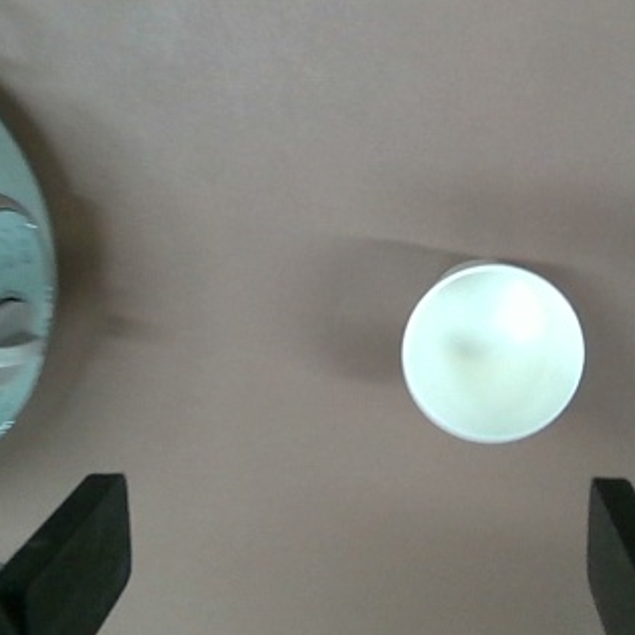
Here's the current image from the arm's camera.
The width across the cup works out to 78 mm.
Measured from the camera, the cup is 344 mm away.
